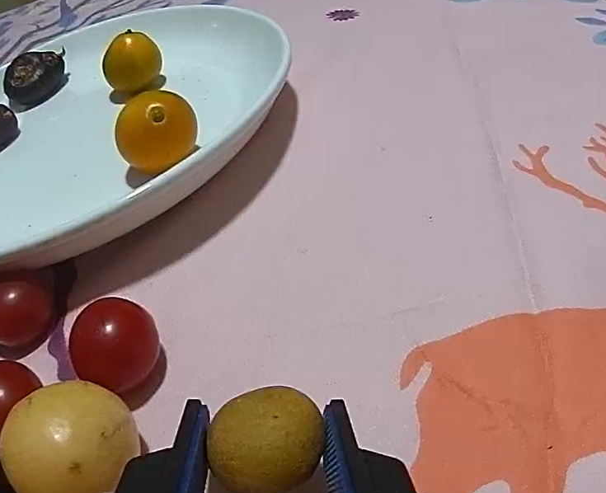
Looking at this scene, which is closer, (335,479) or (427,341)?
(335,479)

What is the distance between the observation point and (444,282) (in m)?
0.174

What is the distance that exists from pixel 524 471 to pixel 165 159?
0.600 feet

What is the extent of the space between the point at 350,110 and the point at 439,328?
14.3 centimetres

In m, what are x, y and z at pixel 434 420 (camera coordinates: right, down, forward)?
(0.039, 0.049, 0.137)

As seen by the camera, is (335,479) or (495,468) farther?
(495,468)

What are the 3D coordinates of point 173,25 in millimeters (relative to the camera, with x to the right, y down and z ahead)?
(-89, -160, 331)

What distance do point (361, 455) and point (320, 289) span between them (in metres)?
0.087

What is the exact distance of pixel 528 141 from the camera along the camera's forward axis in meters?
0.227

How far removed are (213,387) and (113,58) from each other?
0.717ft

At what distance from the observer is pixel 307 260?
189 millimetres

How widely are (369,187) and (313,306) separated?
0.067 metres

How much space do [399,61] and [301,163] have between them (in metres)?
0.121

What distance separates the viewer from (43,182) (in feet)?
0.800

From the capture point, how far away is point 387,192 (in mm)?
212

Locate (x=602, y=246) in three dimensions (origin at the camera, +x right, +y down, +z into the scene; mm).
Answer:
(118, -2, 176)

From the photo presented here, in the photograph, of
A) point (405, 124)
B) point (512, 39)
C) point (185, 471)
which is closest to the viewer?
point (185, 471)

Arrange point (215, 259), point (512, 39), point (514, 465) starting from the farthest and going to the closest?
point (512, 39) → point (215, 259) → point (514, 465)

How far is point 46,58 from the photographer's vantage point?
316 millimetres

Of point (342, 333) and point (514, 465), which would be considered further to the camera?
point (342, 333)

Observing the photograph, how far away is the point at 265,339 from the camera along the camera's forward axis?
166 millimetres

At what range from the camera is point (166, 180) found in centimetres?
17.7

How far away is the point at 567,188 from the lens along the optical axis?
200mm
